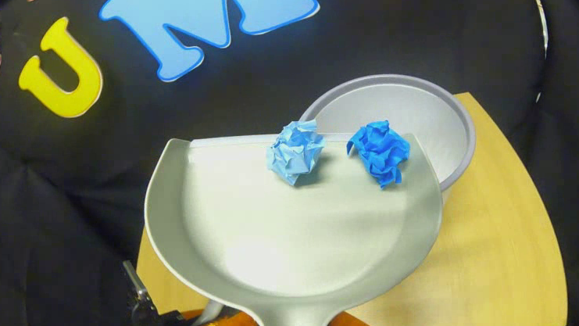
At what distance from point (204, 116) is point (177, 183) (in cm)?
45.7

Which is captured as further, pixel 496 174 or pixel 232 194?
pixel 496 174

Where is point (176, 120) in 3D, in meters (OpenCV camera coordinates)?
(-0.289, -0.132, 0.597)

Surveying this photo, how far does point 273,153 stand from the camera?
0.635 feet

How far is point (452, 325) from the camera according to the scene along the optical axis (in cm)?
28.4

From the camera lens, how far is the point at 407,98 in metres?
0.37

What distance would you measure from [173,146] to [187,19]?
1.258 ft

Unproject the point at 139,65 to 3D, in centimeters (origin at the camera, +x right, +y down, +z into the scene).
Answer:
(-33.3, -26.5, 45.3)

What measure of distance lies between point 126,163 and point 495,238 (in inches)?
39.79

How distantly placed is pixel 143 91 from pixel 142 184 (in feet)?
1.37

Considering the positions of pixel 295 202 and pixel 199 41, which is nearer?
pixel 295 202

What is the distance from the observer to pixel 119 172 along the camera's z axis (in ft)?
2.34

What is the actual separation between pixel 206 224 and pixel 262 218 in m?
0.04

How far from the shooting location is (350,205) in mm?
177

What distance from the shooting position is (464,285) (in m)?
0.33

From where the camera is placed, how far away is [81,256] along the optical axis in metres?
0.68

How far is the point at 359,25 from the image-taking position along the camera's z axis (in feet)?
1.41

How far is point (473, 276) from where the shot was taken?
1.077ft

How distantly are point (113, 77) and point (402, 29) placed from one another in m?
0.66

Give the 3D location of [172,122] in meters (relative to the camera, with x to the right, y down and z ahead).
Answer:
(-0.303, -0.129, 0.598)
